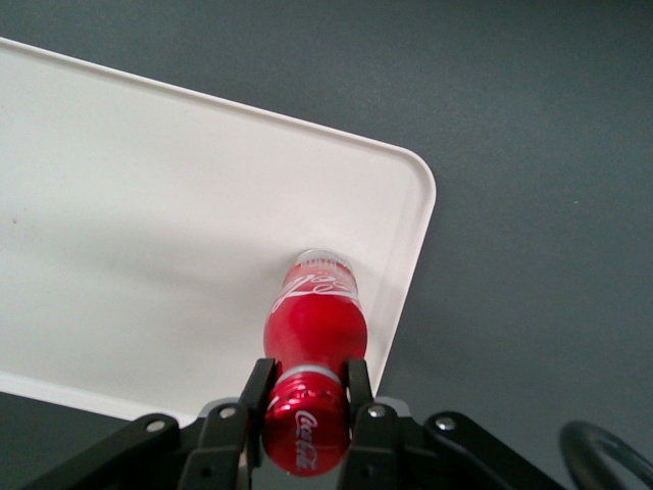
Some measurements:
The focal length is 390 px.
**How far do you reckon the bottle seen at 314,322 is from the tray seen at 154,226?
Options: 7.0 in | 4.3 in | 11.5 in | 2.6 in**
7.0 in

**ok so the bottle seen at 314,322 and the surface at 614,137, which one is further away from the camera in this shot
Options: the surface at 614,137 | the bottle seen at 314,322**
the surface at 614,137

**How far does the tray seen at 154,226 lie from the point of view of this shot?
Options: 5.5 in | 46.1 in | 11.2 in | 22.7 in**
11.2 in

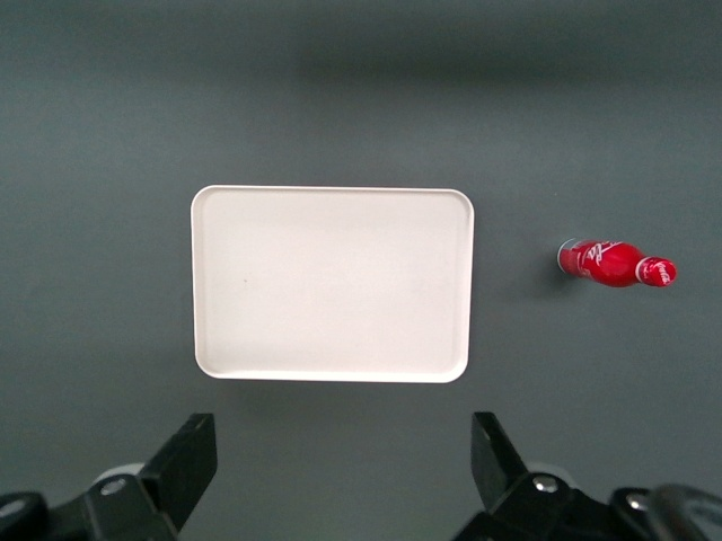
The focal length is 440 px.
**How far do you reckon the surface at 335,373 is from the coke bottle seen at 615,263?
Options: 38.6 in | 62.3 in | 14.8 in | 23.9 in**
14.8 in

**ok so the tray seen at 216,282 and the coke bottle seen at 615,263, which one is further away from the camera in this shot
Options: the tray | the coke bottle**
the tray

**How far does the surface at 601,224 lie from the point of view of this shot?
Options: 12.2 in | 23.0 in**
23.0 in

